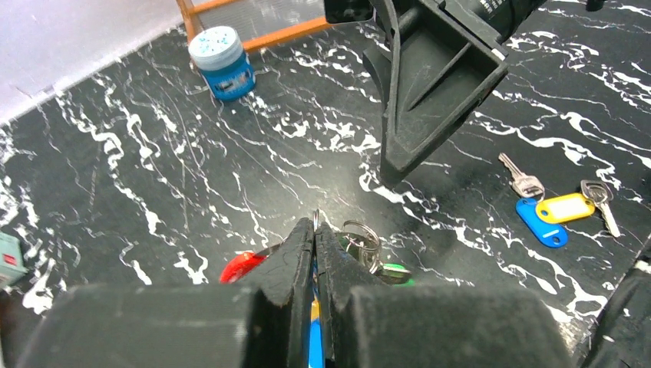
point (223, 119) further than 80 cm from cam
No
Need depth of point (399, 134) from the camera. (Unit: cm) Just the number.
19.5
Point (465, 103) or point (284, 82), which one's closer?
point (465, 103)
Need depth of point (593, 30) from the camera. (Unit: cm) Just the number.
40.7
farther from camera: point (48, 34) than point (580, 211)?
Yes
